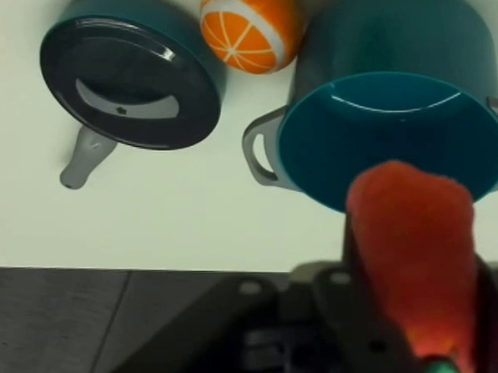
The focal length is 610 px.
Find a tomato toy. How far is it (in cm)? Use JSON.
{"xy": [410, 241], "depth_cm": 13.7}
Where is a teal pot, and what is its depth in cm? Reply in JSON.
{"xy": [398, 37], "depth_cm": 28.0}
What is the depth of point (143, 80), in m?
0.36
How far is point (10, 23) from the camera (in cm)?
38.8
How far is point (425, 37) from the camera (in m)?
0.28
